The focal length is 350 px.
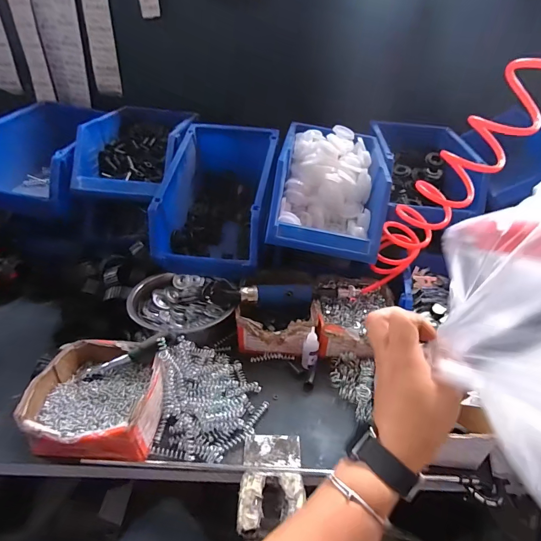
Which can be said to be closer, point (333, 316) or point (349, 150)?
point (333, 316)

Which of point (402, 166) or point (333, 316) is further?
point (402, 166)

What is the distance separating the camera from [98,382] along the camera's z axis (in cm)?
51.2

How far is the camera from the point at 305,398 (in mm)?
542

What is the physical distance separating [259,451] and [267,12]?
3.067ft

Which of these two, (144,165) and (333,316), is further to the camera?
(144,165)

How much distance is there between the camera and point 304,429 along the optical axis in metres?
0.496

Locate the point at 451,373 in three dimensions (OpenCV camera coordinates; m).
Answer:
(0.139, 0.079, 0.262)

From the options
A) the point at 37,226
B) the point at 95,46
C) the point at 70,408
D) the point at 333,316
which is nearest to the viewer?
the point at 70,408

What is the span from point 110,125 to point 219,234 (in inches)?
14.90

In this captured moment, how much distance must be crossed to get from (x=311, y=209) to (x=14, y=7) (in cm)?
91.3

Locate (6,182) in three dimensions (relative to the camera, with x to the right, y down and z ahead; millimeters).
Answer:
(-649, -214, 915)

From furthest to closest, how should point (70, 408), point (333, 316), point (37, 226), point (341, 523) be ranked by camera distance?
point (37, 226) → point (333, 316) → point (70, 408) → point (341, 523)

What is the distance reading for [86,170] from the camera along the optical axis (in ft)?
2.573

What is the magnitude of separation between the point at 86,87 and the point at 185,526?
1084 mm

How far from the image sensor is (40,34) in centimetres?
95.4

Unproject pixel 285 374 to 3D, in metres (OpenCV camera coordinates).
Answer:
(0.026, 0.173, 0.577)

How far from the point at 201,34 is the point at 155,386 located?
2.735 ft

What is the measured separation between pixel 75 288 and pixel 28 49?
691 mm

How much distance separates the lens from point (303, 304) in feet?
2.100

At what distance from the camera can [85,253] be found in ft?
2.760

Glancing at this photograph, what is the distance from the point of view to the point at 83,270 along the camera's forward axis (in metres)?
0.732

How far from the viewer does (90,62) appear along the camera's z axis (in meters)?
0.977
